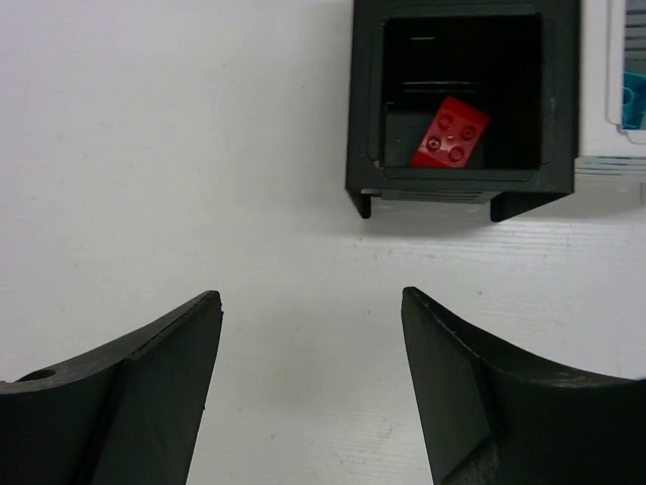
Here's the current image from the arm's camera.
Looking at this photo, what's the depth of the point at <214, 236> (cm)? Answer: About 34.6 cm.
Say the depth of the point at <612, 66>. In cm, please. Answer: About 18.1 cm.
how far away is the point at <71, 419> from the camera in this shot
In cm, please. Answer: About 6.1 cm.
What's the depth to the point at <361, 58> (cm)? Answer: About 20.0 cm.
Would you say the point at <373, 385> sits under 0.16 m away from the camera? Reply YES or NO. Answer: NO.
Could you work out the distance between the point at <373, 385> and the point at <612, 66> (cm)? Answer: About 25.4 cm.
